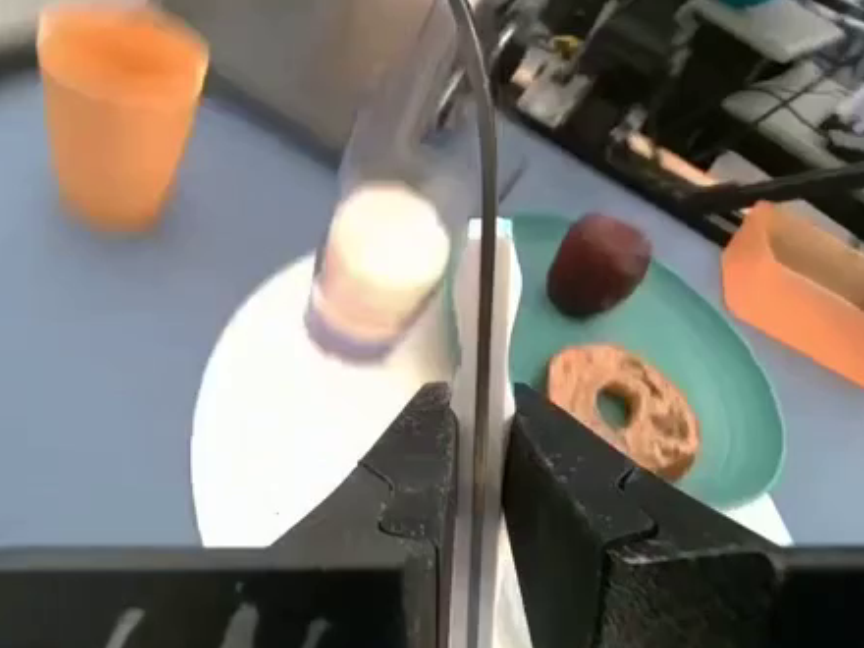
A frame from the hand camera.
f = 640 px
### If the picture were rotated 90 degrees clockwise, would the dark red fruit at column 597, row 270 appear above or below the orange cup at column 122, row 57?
below

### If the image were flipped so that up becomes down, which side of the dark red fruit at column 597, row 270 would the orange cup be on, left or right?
left

